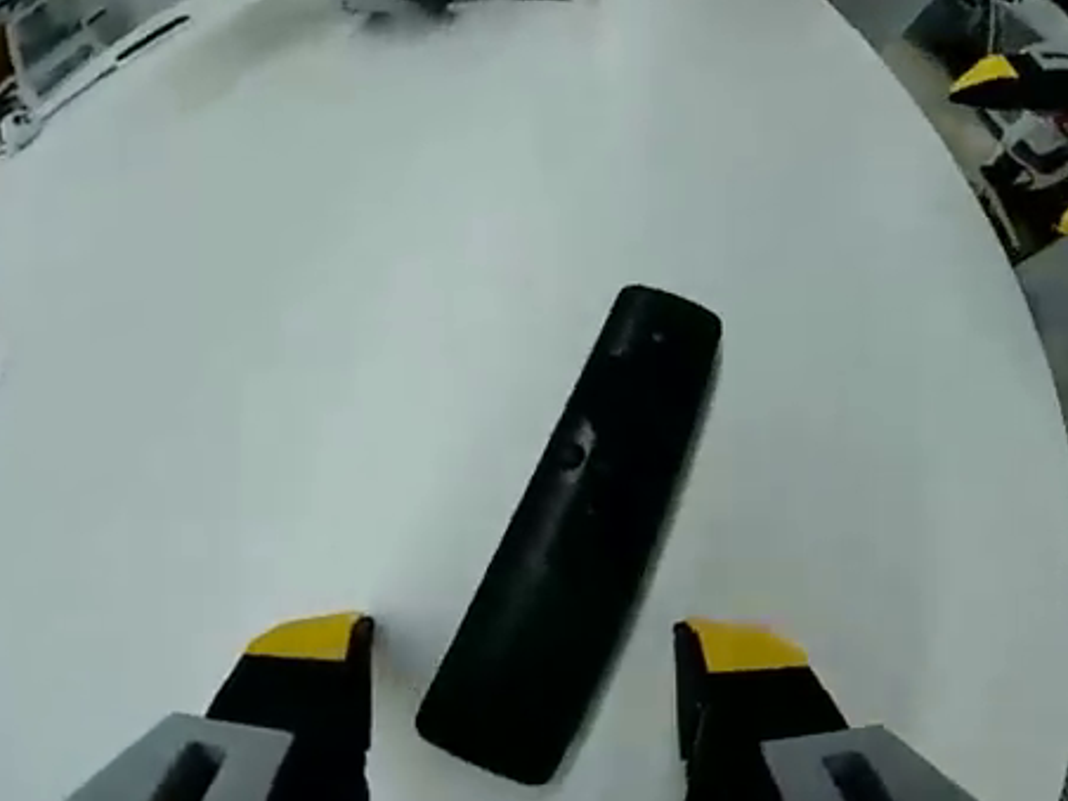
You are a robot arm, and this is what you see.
**The black remote located at (544, 620): how wide (centimetres)? Tell me briefly.**
About 3.7 centimeters.

